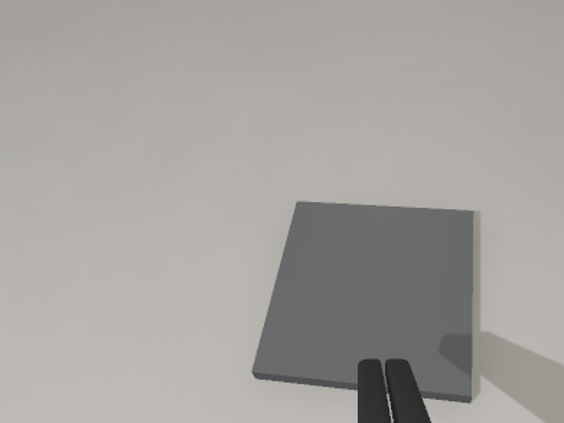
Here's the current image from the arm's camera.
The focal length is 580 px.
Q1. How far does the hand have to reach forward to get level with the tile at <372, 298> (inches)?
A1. 2 in

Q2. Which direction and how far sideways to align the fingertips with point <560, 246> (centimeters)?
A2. right by 7 cm

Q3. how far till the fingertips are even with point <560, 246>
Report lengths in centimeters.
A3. 7 cm

